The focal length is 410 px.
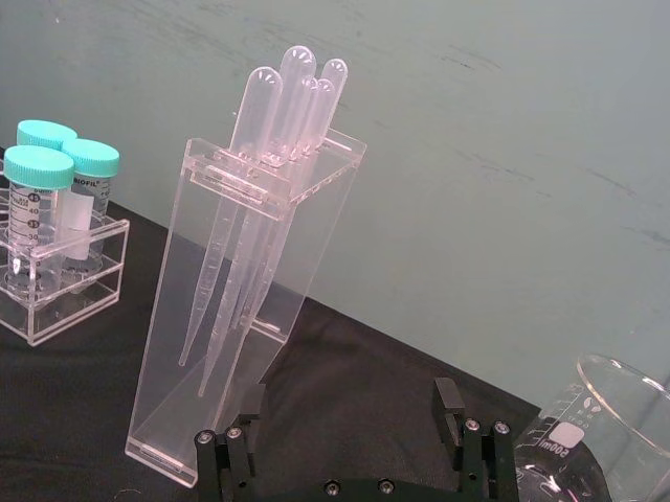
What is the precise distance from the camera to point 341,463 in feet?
0.943

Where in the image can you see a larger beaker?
(597, 440)

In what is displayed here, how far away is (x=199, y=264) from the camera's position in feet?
0.591

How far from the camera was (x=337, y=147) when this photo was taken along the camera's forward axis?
0.904 feet

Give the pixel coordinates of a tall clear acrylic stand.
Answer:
(252, 303)

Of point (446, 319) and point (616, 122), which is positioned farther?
point (446, 319)

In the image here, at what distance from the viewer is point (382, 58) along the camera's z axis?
66.7cm

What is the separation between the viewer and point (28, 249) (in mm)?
257

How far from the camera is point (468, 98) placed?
0.653 metres

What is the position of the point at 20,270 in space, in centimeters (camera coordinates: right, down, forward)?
(-20.4, 1.2, 26.7)

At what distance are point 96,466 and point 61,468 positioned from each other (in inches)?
0.66

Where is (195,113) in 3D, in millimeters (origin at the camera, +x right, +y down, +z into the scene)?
(-267, -269, 794)

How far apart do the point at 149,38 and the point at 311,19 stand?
0.319 metres

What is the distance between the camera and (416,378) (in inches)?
15.40

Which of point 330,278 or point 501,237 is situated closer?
point 501,237

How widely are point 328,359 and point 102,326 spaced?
7.33 inches

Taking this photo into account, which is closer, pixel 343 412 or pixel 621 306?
pixel 343 412

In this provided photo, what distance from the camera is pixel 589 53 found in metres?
0.589

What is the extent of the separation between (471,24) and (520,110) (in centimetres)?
15.0
